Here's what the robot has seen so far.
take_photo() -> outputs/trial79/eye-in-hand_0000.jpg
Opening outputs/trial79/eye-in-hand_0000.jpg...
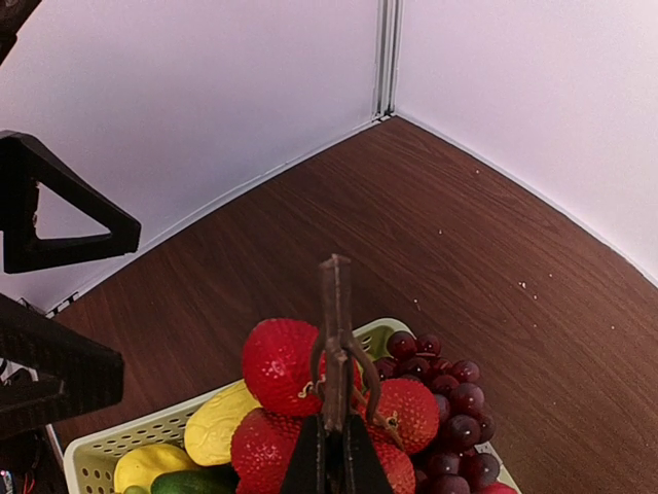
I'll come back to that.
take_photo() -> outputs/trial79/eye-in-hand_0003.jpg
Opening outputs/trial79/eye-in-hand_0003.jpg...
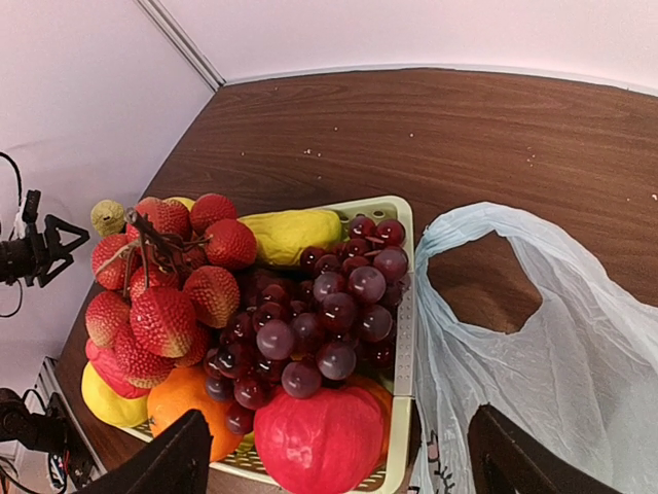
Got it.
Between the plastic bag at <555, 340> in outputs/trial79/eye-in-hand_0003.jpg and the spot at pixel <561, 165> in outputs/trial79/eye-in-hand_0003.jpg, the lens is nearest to the plastic bag at <555, 340> in outputs/trial79/eye-in-hand_0003.jpg.
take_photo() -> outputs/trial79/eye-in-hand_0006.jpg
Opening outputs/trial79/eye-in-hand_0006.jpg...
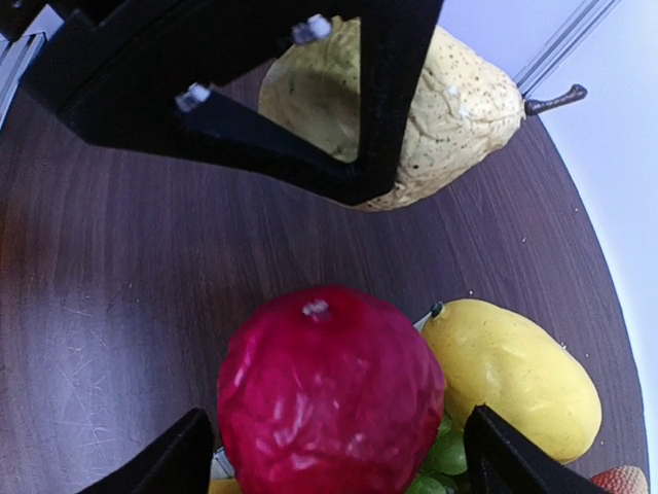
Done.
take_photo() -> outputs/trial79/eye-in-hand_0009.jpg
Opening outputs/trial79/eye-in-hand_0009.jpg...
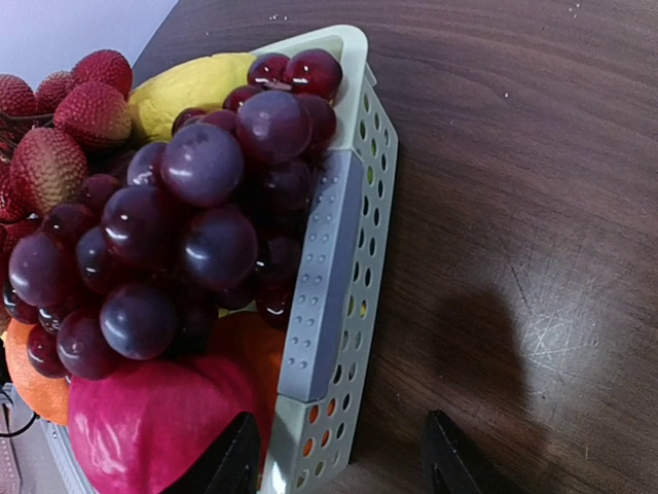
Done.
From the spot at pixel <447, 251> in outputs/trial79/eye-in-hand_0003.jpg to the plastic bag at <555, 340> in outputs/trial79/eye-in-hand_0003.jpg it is 14.2 cm.
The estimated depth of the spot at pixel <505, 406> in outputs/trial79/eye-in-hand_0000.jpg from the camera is 28.7 cm.
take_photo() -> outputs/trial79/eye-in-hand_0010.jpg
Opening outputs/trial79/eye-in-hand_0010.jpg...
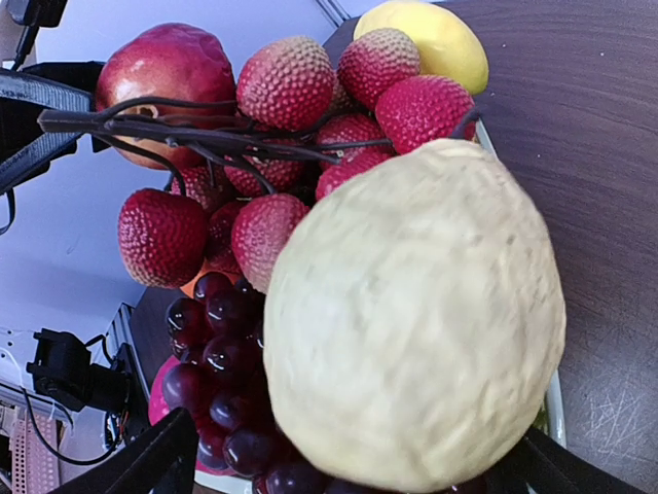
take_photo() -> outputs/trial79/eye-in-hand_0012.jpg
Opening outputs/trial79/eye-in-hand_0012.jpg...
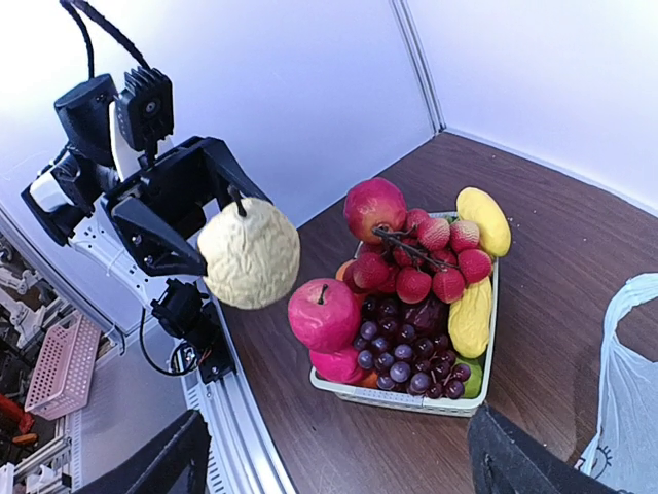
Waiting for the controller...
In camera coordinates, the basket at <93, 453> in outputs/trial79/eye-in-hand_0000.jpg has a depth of 19.7 cm.
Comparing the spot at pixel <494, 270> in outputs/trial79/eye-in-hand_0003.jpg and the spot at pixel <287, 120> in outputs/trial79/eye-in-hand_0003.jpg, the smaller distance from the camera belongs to the spot at pixel <494, 270> in outputs/trial79/eye-in-hand_0003.jpg.
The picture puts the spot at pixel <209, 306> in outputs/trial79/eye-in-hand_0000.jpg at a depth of 36.4 cm.
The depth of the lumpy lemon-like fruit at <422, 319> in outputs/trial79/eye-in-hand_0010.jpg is 5.5 cm.
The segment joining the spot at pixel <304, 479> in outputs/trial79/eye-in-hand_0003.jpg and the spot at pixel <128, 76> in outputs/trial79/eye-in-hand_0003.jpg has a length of 74.6 cm.
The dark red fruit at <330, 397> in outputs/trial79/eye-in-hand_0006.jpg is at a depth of 7.6 cm.
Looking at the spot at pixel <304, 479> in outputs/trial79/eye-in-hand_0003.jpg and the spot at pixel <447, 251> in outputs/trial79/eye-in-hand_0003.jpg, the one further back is the spot at pixel <447, 251> in outputs/trial79/eye-in-hand_0003.jpg.
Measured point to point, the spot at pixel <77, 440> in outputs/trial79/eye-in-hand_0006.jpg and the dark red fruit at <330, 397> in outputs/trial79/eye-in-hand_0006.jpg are 19.8 cm apart.
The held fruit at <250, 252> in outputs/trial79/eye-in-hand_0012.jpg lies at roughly 19.6 cm from the camera.
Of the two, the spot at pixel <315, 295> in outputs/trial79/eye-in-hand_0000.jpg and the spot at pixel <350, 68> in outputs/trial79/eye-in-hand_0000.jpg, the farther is the spot at pixel <350, 68> in outputs/trial79/eye-in-hand_0000.jpg.
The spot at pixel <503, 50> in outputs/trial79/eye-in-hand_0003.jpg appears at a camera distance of 37.7 cm.
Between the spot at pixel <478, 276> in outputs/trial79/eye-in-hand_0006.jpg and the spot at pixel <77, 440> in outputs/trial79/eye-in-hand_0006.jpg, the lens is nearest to the spot at pixel <77, 440> in outputs/trial79/eye-in-hand_0006.jpg.
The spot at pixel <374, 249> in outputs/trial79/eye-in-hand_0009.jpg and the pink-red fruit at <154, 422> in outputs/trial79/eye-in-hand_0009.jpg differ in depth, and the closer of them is the pink-red fruit at <154, 422> in outputs/trial79/eye-in-hand_0009.jpg.
